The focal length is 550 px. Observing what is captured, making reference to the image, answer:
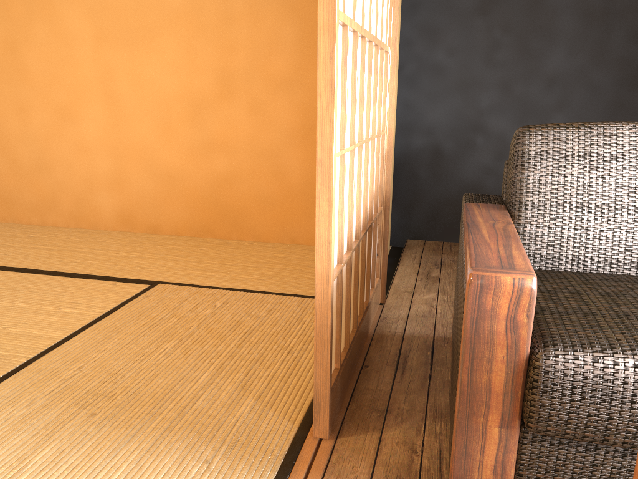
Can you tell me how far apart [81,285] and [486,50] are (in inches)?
93.9

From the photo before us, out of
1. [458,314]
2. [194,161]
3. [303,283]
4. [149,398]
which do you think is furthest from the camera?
[194,161]

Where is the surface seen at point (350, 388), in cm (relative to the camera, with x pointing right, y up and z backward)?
(9, -41, -164)

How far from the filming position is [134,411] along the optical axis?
4.94 feet

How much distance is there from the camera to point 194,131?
318 cm

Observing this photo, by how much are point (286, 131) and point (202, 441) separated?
2022mm

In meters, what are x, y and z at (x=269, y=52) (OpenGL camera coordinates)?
(-0.27, 1.06, -2.96)

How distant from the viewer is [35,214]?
11.7ft

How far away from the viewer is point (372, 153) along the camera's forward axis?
1.86 metres

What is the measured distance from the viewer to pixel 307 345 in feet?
6.29

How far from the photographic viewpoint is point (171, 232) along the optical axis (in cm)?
338

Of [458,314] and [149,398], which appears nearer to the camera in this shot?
[458,314]

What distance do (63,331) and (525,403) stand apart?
1633 mm

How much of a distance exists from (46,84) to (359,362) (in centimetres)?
270

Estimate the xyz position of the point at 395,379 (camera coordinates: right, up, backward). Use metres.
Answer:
(0.24, -0.39, -1.69)

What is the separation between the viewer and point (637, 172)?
4.85 feet

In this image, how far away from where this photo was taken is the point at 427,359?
1824mm

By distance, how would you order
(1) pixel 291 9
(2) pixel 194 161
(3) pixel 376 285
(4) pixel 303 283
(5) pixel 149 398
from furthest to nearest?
(2) pixel 194 161, (1) pixel 291 9, (4) pixel 303 283, (3) pixel 376 285, (5) pixel 149 398

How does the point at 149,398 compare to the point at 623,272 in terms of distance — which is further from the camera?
the point at 149,398

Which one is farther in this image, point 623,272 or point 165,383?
point 165,383

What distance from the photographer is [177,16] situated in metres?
3.03

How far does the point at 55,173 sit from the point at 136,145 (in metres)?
0.61

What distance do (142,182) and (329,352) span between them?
2385 millimetres
